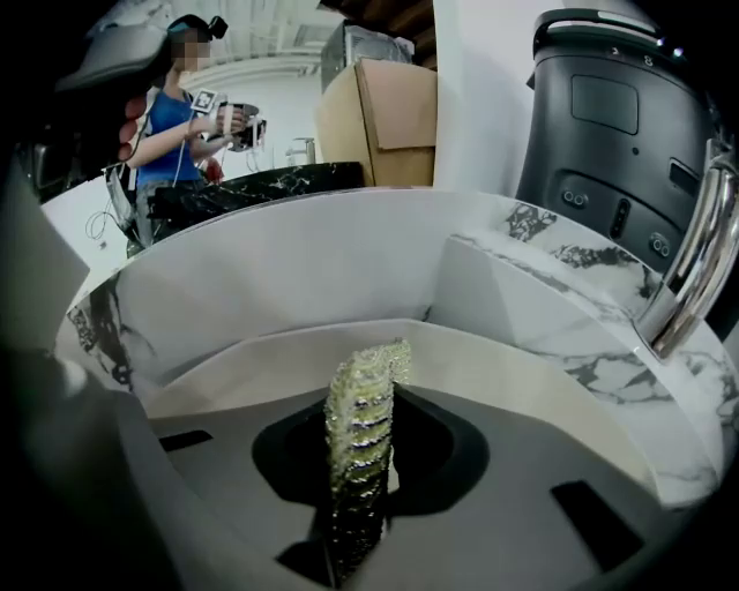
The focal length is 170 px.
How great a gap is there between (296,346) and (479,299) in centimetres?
15.3

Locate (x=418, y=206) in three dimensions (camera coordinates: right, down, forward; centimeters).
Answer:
(3.2, -6.7, 11.7)

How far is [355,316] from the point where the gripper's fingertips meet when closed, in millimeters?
49

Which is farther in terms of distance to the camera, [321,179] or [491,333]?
[321,179]

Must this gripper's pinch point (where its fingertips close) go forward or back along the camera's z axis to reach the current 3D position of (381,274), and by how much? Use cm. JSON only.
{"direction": "forward", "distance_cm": 2.4}

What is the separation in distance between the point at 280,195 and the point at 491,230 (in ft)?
1.631

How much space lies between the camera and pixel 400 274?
0.142 metres

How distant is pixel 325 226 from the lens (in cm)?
9.3

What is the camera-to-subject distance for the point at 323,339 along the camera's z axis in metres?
0.115

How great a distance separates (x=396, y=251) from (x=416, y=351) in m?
0.080

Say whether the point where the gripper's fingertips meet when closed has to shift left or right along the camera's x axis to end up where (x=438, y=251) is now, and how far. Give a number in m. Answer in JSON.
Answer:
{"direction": "right", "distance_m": 0.065}

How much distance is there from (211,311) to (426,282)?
17.0 cm

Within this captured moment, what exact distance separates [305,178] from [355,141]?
0.190m

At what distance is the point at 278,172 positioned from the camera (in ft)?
1.214

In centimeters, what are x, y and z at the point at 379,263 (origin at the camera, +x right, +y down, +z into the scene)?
(0.4, -2.4, 12.5)

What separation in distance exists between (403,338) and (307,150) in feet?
3.362

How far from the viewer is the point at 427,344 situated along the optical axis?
0.429 feet

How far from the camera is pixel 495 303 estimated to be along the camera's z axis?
0.130 m

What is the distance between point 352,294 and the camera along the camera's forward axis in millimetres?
126

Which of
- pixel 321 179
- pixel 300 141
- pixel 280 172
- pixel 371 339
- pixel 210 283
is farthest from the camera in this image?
pixel 300 141

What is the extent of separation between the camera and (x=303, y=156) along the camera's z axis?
0.737m

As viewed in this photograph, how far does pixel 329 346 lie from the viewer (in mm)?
115

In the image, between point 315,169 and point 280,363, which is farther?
point 315,169

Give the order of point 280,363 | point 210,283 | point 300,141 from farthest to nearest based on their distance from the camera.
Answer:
point 300,141 → point 280,363 → point 210,283

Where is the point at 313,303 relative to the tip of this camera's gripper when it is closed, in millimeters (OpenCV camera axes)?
(-33, -49, 6)

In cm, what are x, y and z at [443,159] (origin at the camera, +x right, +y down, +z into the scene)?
(21.1, -41.7, 43.1)

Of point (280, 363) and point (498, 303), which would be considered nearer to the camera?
point (280, 363)
